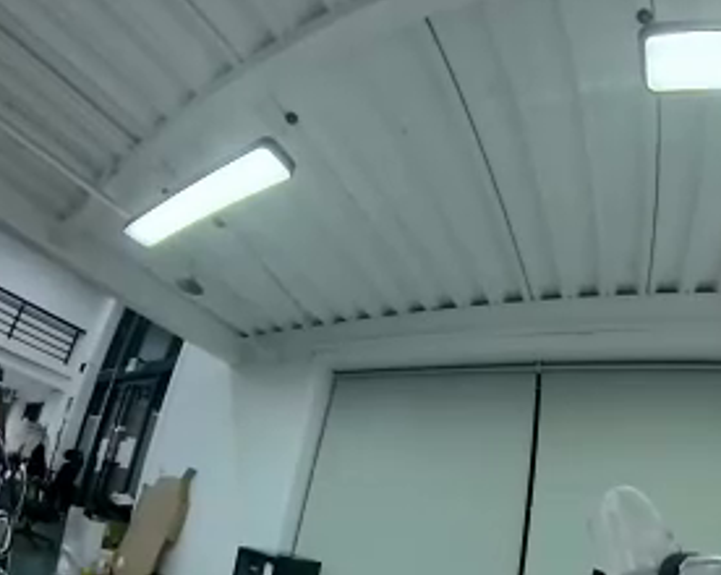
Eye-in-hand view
- please estimate depth for the point at (492, 411)
[meters] A rough figure will do.
- About 2.5 m
- In this photo, does the point at (552, 296) lie less than 6 m from the point the shot was taken from? (Y/N)
- Y
- does the point at (207, 479) sit further than 7.6 m away from the lens
(Y/N)
- N
